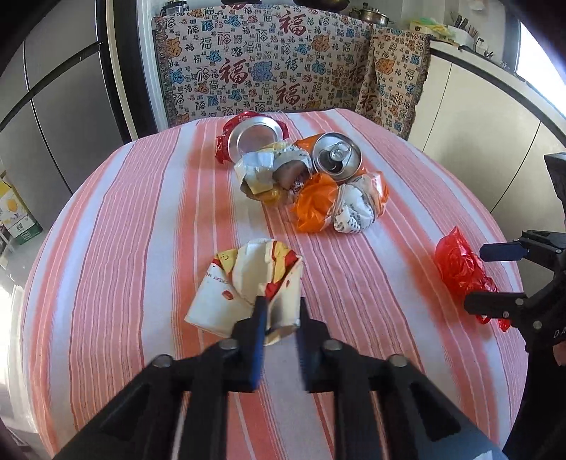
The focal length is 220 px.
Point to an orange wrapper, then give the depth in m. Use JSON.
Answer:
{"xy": [315, 202], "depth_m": 0.174}

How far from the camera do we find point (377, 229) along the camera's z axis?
18.8 cm

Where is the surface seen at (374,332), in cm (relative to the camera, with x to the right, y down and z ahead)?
(6.8, 6.6, 13.1)

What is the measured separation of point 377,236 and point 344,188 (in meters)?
0.055

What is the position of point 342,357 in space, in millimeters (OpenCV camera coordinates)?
(25, 47, 74)

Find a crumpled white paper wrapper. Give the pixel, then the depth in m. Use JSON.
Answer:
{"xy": [244, 280], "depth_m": 0.142}

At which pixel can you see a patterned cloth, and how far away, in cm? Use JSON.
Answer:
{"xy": [269, 67], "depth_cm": 69.8}

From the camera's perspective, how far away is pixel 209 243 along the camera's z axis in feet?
0.577

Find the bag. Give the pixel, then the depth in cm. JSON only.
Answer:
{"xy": [456, 265], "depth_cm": 13.4}

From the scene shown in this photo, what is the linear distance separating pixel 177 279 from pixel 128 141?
0.922m

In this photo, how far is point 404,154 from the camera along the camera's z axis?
0.258m

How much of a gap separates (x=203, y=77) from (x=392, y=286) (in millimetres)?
951

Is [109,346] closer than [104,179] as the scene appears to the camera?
Yes

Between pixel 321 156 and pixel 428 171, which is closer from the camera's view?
pixel 321 156

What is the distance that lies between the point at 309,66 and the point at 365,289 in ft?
3.215

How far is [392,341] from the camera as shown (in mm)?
126

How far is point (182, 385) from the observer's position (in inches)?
2.54

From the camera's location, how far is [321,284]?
6.07 inches

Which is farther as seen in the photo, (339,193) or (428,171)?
(428,171)

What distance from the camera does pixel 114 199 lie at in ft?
0.680

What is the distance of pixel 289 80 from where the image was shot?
2.522 feet
